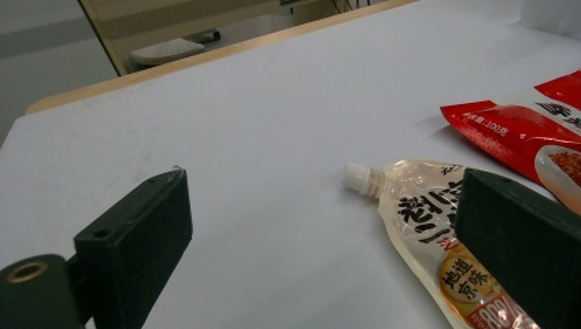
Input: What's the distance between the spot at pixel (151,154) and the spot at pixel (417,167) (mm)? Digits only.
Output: 225
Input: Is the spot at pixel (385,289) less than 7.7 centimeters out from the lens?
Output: no
